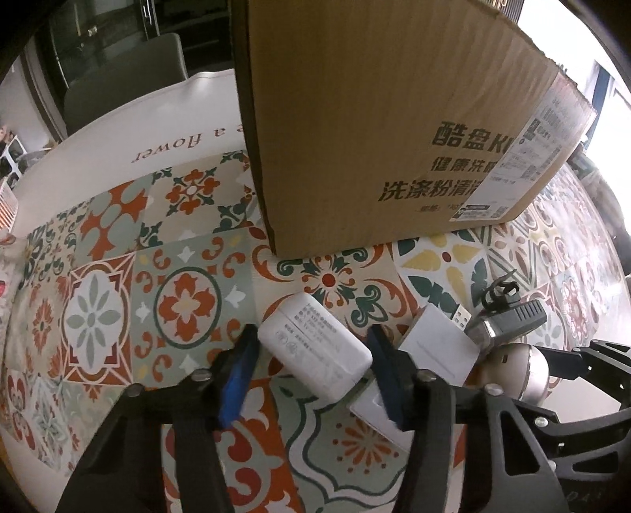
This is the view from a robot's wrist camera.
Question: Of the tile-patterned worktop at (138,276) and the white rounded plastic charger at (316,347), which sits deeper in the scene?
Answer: tile-patterned worktop

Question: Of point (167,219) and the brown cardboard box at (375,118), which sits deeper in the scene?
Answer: point (167,219)

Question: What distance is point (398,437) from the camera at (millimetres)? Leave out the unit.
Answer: 95

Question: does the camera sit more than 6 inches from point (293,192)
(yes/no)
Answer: No.

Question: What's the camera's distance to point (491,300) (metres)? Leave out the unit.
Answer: 0.144

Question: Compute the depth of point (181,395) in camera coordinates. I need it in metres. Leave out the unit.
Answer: 0.064

